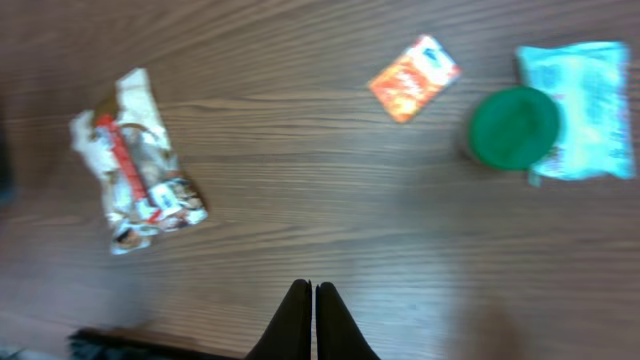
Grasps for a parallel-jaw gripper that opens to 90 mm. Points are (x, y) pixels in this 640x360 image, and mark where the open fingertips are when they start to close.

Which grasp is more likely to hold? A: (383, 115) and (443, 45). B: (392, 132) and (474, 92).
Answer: A

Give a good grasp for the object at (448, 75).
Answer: [[387, 59], [440, 103]]

